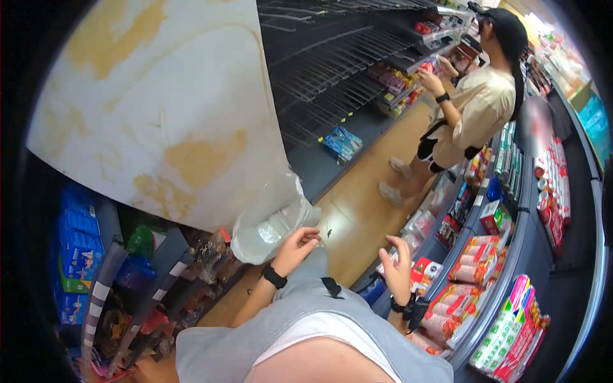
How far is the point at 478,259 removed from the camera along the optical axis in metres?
0.489

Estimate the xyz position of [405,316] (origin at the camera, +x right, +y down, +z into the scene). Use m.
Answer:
(0.173, 0.230, 0.316)

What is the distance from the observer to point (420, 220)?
1.265 m

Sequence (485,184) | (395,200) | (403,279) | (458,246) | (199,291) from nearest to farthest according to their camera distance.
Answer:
(403,279)
(458,246)
(485,184)
(199,291)
(395,200)

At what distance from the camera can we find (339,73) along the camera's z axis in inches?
24.04

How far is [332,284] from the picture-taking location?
479 mm

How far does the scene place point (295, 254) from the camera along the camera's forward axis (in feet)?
1.280

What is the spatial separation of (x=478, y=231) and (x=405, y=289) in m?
0.606

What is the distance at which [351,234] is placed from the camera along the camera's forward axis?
143.8 cm

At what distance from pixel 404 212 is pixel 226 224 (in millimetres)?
1311

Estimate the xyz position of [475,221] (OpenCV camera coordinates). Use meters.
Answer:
(0.684, 0.088, 0.653)

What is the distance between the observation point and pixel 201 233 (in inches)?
30.35

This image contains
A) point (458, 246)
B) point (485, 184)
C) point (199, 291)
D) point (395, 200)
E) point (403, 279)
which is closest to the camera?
point (403, 279)

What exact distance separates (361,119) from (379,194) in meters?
0.661

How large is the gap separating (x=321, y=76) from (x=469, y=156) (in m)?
0.836

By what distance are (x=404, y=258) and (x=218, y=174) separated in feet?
1.875

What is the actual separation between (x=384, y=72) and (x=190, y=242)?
1869 millimetres

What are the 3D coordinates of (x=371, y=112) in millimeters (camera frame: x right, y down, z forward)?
(477, -808, 1605)

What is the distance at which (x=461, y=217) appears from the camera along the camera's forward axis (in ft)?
3.182

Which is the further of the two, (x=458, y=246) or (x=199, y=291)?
(x=199, y=291)

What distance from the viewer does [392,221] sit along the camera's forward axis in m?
1.450

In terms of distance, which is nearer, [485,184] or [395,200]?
[485,184]
